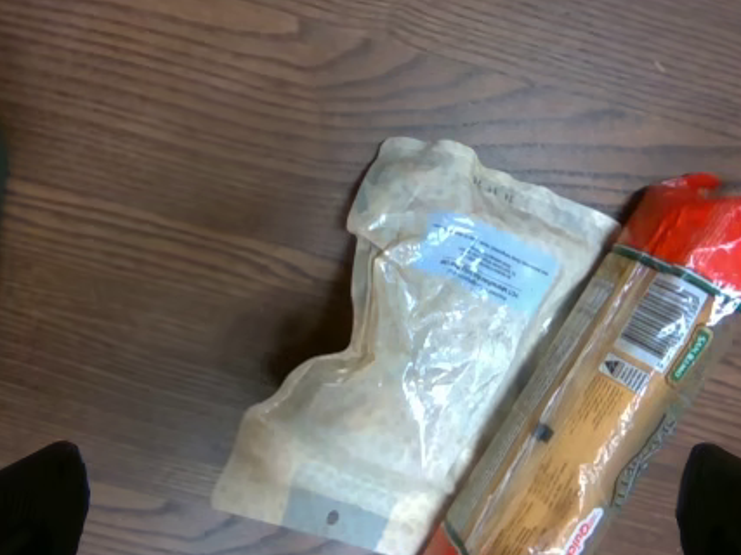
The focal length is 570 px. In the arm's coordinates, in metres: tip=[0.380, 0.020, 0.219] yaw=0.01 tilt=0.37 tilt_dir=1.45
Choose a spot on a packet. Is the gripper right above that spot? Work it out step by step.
Packet: pixel (478, 247)
Where the gripper would land: (353, 307)
Gap right in the image: about 0.062 m
Gap up in the image: about 0.032 m
Image right, in the arm's axes = (cos(yaw), sin(yaw)) = (cos(0.01), sin(0.01)) = (1.000, 0.010)
Image up, in the arm's axes = (-sin(yaw), cos(yaw)) = (-0.010, 1.000)
Move = gap right * image right + gap up * image up = 0.062 * (1.000, 0.010) + 0.032 * (-0.010, 1.000) = (0.062, 0.033) m
Goal = tip + move = (0.380, 0.020) + (0.062, 0.033) = (0.442, 0.053) m
Distance to move = sqrt(0.062^2 + 0.033^2) = 0.070 m
Lined up (within 0.02 m)? 0.070 >= 0.02, so no
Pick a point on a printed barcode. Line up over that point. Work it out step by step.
Printed barcode: pixel (667, 313)
Where the gripper would land: (353, 307)
Gap right in the image: about 0.150 m
Gap up in the image: about 0.002 m
Image right, in the arm's axes = (cos(yaw), sin(yaw)) = (cos(0.01), sin(0.01)) = (1.000, 0.010)
Image up, in the arm's axes = (-sin(yaw), cos(yaw)) = (-0.010, 1.000)
Move = gap right * image right + gap up * image up = 0.150 * (1.000, 0.010) + 0.002 * (-0.010, 1.000) = (0.150, 0.004) m
Goal = tip + move = (0.380, 0.020) + (0.150, 0.004) = (0.530, 0.024) m
Distance to move = sqrt(0.150^2 + 0.004^2) = 0.150 m
Lined up to begin with (within 0.02 m)? 0.150 >= 0.02, so no
